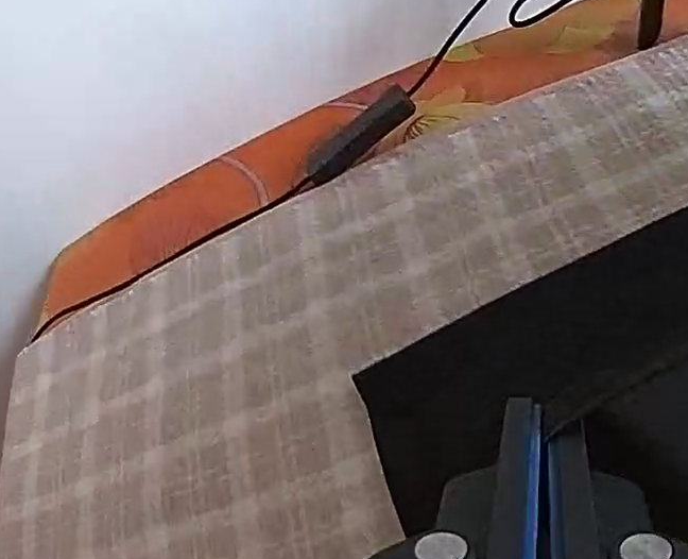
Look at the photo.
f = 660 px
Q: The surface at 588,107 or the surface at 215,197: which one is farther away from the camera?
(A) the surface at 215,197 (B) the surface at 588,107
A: A
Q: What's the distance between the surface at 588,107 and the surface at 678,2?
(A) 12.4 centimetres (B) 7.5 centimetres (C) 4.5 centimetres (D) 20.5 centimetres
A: A
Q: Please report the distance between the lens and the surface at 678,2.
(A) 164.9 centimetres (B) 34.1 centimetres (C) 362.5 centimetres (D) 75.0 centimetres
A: B
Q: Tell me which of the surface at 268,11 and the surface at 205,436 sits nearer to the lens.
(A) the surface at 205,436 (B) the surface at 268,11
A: A
